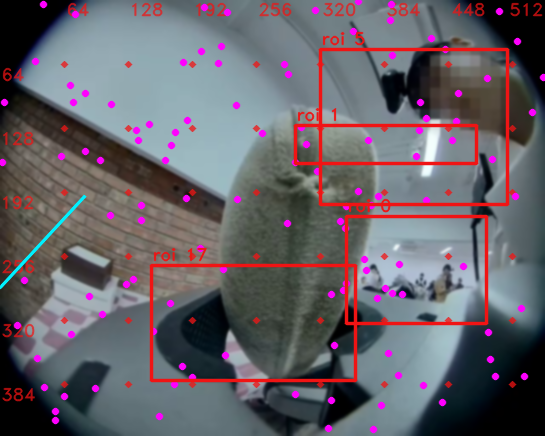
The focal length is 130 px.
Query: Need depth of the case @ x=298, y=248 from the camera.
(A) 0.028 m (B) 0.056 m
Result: B
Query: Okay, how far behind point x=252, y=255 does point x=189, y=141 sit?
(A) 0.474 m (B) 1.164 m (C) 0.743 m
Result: A
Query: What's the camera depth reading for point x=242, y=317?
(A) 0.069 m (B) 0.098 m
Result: A
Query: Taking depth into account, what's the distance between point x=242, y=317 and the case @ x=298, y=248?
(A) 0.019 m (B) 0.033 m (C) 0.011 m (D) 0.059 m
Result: D
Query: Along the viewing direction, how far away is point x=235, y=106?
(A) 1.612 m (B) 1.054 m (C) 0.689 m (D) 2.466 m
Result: C
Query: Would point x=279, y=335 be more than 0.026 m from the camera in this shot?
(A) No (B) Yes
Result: B
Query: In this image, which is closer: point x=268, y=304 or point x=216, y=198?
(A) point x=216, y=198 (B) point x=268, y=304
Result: B
